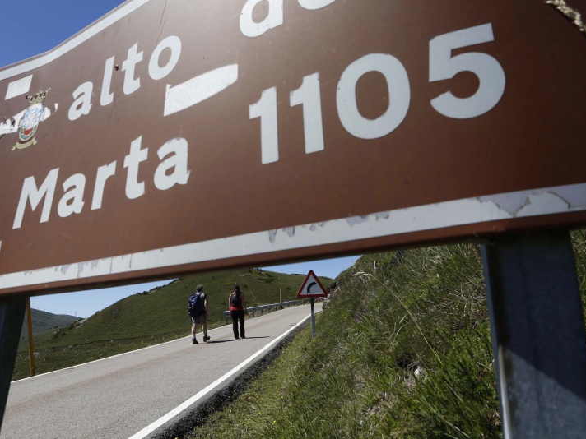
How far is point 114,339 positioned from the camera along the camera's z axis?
140ft

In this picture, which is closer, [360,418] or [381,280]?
[360,418]

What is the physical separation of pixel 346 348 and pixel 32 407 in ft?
16.2

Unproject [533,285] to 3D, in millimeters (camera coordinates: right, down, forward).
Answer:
(439, 121, 652)

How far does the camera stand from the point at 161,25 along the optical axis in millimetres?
1320

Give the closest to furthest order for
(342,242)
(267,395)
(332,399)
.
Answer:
(342,242) < (332,399) < (267,395)

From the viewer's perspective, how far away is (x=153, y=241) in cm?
107

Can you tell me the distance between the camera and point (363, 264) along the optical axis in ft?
26.2

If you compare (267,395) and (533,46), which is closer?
(533,46)

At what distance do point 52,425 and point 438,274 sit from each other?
4918 mm

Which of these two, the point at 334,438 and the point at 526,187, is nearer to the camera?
the point at 526,187

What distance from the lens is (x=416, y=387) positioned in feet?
6.82

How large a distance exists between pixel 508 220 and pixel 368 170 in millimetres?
285

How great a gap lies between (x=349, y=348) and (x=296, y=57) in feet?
11.2

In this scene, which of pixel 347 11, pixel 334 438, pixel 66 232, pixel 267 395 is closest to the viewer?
pixel 347 11

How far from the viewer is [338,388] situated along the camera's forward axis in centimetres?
315

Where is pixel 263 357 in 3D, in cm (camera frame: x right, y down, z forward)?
(-63, 302, 800)

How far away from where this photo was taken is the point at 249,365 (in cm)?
713

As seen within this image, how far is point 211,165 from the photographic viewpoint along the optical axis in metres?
1.02

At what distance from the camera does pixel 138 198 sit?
1.16 metres

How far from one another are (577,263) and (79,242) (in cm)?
246

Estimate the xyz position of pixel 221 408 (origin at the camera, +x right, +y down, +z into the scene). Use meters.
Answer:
(-0.93, 2.48, 4.80)

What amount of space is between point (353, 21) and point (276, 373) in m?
6.53
